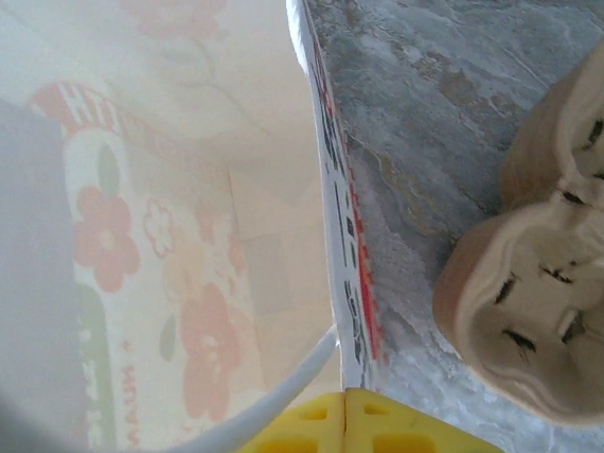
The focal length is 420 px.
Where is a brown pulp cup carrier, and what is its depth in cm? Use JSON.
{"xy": [556, 294], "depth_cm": 25.5}
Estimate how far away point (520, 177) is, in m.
0.277
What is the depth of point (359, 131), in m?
0.367
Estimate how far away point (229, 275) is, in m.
0.340
